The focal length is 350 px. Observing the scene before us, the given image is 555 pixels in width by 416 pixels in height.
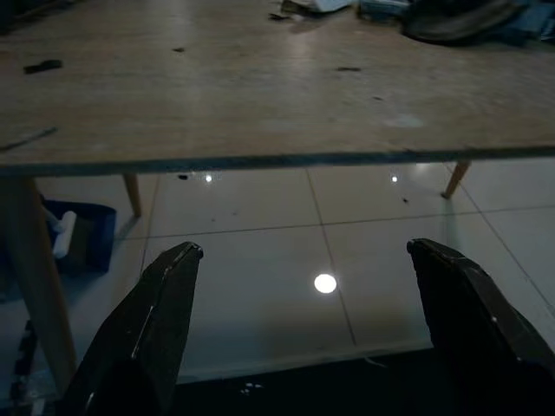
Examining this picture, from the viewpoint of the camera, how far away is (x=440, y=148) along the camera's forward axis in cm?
27.5

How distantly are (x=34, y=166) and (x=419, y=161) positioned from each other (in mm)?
294

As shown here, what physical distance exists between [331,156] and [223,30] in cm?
28.7

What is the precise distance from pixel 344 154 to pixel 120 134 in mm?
181

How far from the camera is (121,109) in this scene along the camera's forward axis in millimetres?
317

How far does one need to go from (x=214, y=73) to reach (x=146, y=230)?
0.884 meters

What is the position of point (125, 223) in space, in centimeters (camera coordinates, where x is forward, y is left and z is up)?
(116.0, 51.2, -5.3)

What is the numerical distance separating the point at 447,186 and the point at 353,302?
0.626 meters

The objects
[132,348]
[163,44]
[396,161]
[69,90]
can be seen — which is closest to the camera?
[132,348]

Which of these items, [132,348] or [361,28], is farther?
[361,28]

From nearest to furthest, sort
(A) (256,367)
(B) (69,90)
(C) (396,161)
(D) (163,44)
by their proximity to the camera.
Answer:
(C) (396,161) → (B) (69,90) → (D) (163,44) → (A) (256,367)

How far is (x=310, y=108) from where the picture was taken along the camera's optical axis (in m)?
0.313

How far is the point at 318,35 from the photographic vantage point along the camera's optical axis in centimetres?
44.0

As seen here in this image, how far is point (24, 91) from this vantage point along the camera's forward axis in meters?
0.342

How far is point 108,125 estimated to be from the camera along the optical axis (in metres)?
0.298

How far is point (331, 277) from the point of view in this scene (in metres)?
1.036

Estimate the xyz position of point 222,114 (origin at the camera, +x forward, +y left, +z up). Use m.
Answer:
(0.307, 0.052, 0.079)

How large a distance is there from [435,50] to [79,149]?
0.381 m

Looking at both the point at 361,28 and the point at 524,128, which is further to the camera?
the point at 361,28

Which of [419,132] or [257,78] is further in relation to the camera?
[257,78]

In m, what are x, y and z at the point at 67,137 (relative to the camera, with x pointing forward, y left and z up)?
(0.287, 0.174, 0.056)

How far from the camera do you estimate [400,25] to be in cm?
45.0

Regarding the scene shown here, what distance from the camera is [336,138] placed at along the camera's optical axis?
0.923 ft
